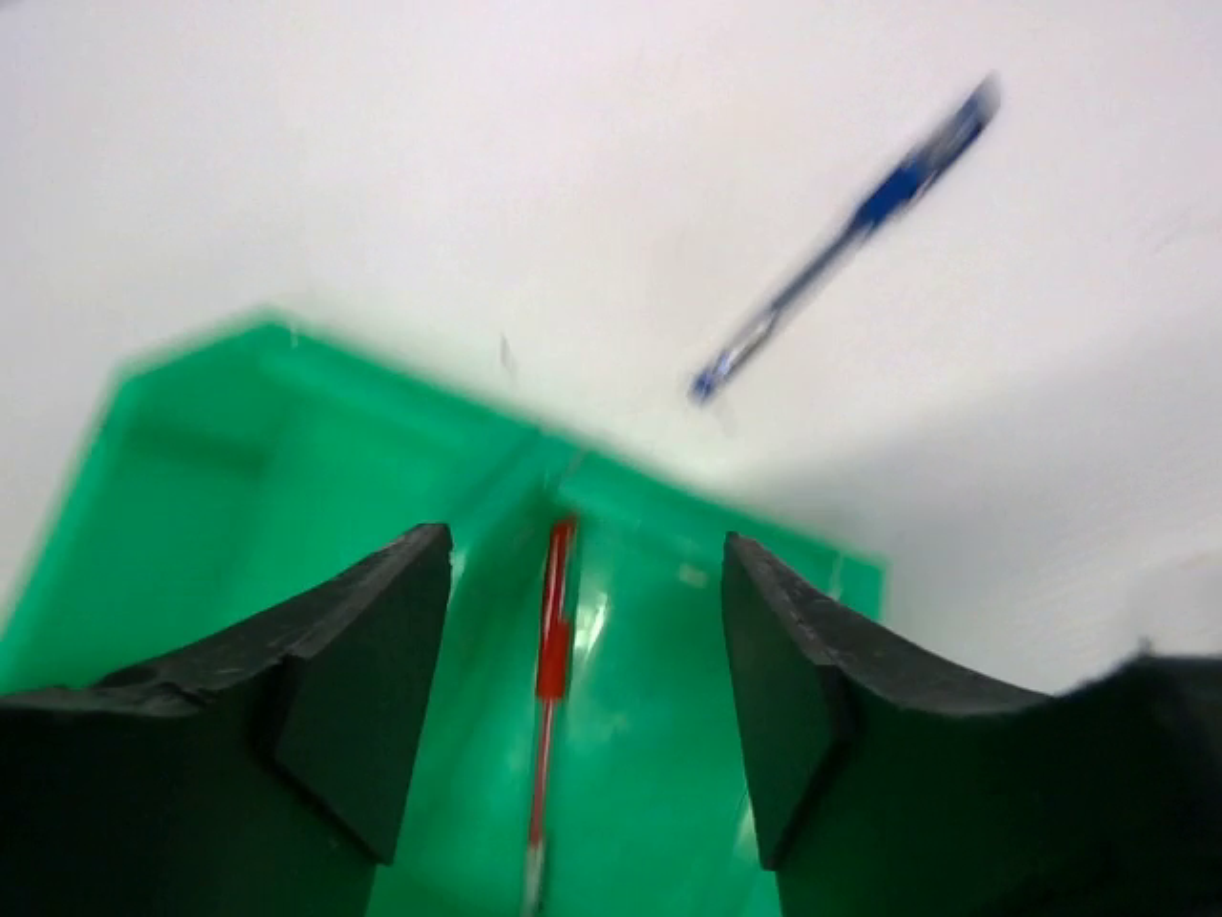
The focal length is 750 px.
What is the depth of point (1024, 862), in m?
0.047
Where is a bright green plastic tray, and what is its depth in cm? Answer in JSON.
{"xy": [191, 497], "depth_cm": 27.2}
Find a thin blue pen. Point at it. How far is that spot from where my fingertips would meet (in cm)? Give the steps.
Where the fingertips would meet: at (580, 549), depth ~ 14.9 cm
Thin blue pen: at (850, 230), depth ~ 26.3 cm
Forward = object depth - fingertip depth = 26.3 - 14.9 = 11.4 cm
Right of the fingertips ~ 9.1 cm
Down from the fingertips ~ -9.9 cm
Distance = sqrt(forward**2 + right**2 + down**2) = sqrt(11.4**2 + 9.1**2 + (-9.9)**2) = 17.6 cm
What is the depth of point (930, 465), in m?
0.251
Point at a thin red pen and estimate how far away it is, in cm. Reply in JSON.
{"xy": [552, 660], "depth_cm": 26.0}
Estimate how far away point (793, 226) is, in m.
0.267
